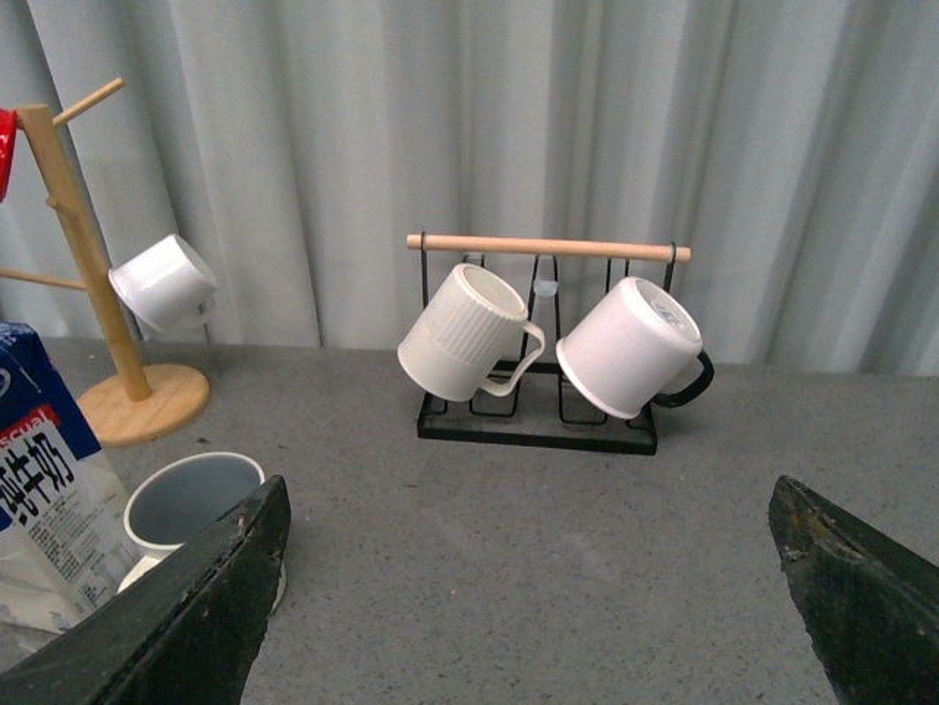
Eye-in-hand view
* **fingertip move to the carton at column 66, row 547:** left: 24.3 cm, down: 19.3 cm, forward: 16.0 cm
* **gap fingertips the cup at column 474, row 316:** 37.4 cm
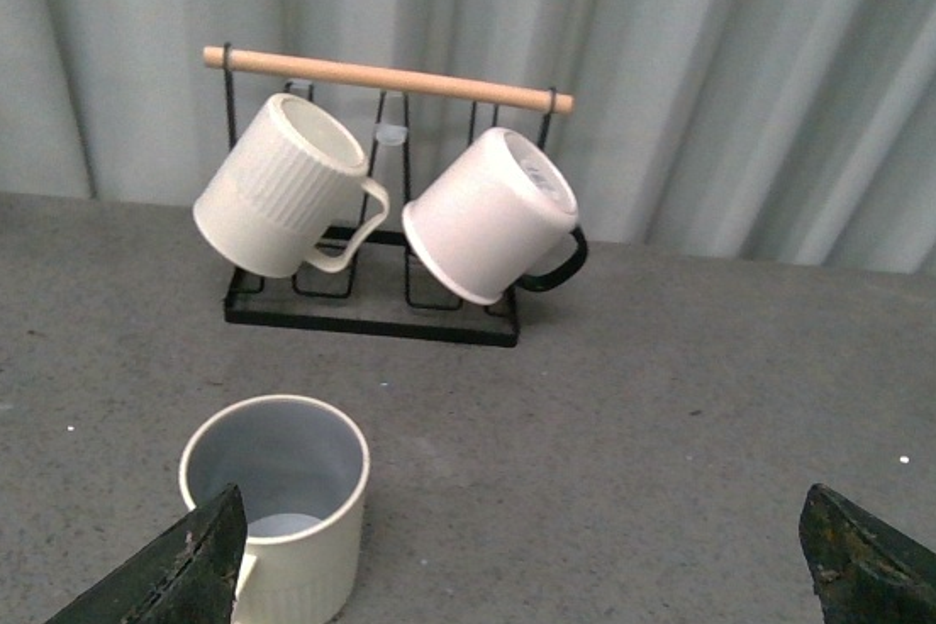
* **gap fingertips the cup at column 294, row 453:** 26.5 cm
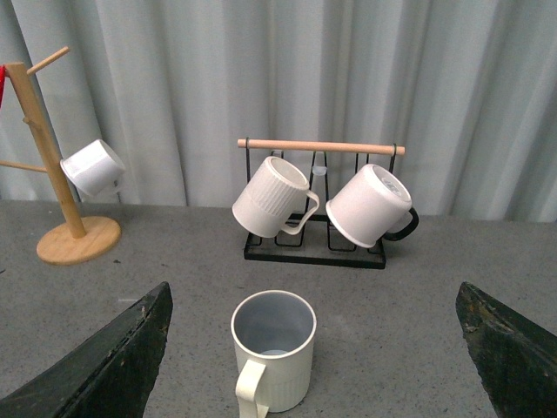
* **gap fingertips the cup at column 273, row 326:** 30.7 cm
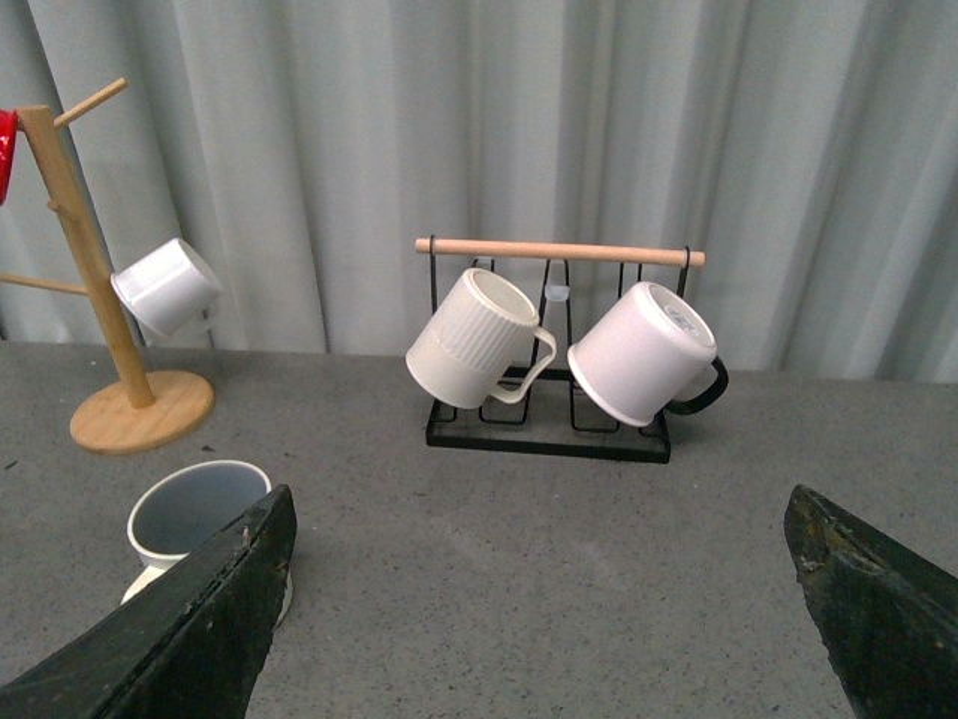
* **gap fingertips the cup at column 460, row 358:** 38.8 cm
